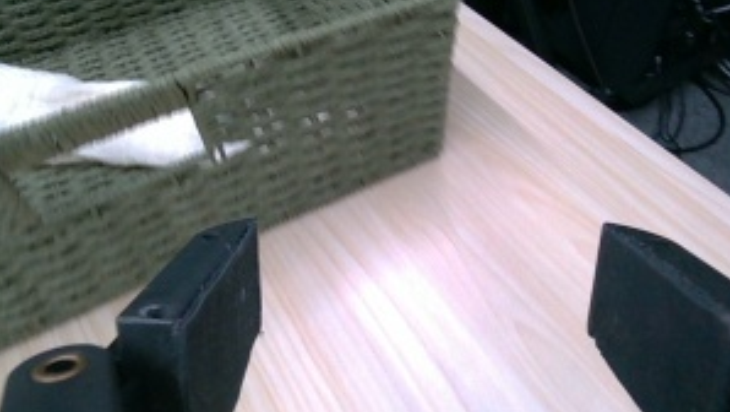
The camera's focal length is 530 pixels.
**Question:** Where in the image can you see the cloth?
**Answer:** x=15, y=99

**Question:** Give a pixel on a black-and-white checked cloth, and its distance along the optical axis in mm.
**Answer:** not in frame

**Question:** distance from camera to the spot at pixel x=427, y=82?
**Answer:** 317 mm

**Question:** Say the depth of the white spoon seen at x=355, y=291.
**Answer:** not in this picture

